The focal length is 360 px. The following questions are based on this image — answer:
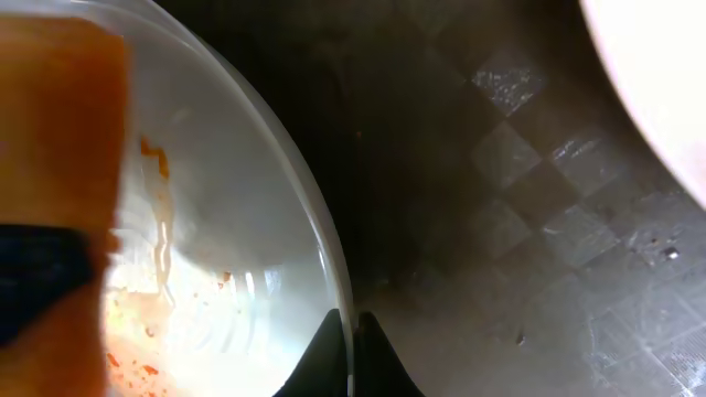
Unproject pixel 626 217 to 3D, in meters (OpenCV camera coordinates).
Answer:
(0.063, 0.005, 0.081)

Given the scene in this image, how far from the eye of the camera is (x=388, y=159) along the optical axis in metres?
0.097

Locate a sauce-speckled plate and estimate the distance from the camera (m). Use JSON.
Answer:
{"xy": [244, 243], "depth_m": 0.112}

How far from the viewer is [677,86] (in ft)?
0.231

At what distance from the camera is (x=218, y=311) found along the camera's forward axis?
4.83 inches

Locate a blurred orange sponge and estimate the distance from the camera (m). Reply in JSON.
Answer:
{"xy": [61, 122], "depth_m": 0.081}

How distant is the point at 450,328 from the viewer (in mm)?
102

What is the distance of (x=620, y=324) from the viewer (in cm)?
8.7

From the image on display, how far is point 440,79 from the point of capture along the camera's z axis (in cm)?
8.8

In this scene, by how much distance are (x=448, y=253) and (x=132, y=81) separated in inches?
4.24

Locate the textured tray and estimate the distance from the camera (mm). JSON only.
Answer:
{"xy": [496, 233], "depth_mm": 92}

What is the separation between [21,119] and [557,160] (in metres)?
0.122

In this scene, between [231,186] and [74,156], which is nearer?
[74,156]

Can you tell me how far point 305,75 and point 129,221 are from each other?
0.266ft

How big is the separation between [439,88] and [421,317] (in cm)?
6.4

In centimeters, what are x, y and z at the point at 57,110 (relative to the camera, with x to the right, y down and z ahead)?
(-6.6, -2.0, 8.1)

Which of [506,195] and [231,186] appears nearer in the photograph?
[506,195]

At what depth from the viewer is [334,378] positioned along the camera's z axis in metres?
0.062

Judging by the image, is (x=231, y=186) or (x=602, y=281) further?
(x=231, y=186)

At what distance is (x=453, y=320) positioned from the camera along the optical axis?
0.102m
